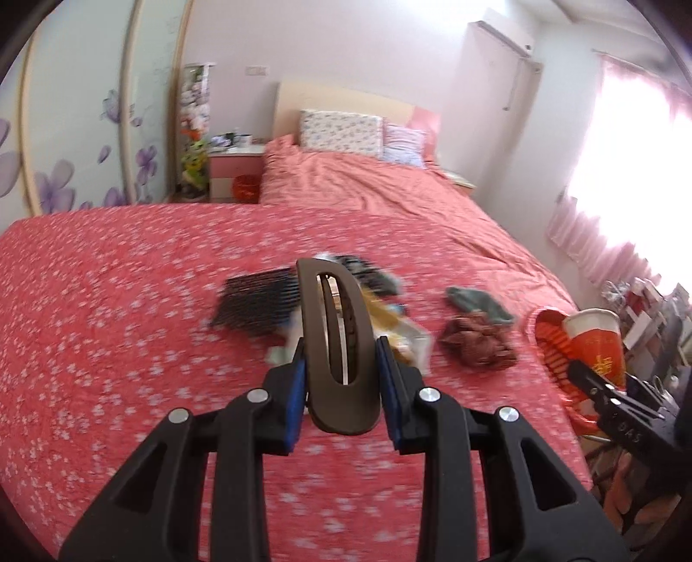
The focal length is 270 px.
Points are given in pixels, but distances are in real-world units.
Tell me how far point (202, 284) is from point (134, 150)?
1.52m

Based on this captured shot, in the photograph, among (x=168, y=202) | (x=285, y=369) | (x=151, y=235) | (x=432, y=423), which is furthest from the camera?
(x=168, y=202)

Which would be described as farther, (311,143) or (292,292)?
(311,143)

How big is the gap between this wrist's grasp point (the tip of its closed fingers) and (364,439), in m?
0.11

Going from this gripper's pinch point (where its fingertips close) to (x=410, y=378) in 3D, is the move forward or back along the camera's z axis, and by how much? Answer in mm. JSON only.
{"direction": "back", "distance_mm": 43}

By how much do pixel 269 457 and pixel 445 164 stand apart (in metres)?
2.90

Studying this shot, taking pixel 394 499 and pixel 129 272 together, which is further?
pixel 129 272

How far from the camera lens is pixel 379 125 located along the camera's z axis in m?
1.88

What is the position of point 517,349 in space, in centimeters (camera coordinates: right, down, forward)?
(24.1, 9.3, 30.7)

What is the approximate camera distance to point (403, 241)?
458 millimetres

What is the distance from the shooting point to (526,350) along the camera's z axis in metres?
0.31

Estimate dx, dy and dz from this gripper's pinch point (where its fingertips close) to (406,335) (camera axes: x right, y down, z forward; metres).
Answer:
(0.059, 0.015, 0.114)

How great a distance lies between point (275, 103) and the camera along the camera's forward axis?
1715mm

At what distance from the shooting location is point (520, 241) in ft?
8.03

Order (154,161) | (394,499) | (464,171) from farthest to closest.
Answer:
(464,171) → (154,161) → (394,499)

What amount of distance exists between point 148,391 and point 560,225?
9.585ft

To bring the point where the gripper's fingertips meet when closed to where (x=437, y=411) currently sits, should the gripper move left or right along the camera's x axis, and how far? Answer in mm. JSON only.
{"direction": "right", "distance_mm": 27}

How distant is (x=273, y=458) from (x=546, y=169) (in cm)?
312.0

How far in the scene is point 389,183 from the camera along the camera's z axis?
1.56 meters

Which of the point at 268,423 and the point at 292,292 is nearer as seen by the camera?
the point at 268,423

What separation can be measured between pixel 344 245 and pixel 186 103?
192.7 centimetres

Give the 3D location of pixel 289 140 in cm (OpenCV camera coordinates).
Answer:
(-39.9, -103.2, 171.5)

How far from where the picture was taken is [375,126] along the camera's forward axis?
6.107 feet

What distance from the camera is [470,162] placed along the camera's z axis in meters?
2.51

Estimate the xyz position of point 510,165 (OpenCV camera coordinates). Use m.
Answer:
(1.928, -1.358, 2.436)

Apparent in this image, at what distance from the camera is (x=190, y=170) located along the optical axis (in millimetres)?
1711

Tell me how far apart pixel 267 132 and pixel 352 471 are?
7.430 ft
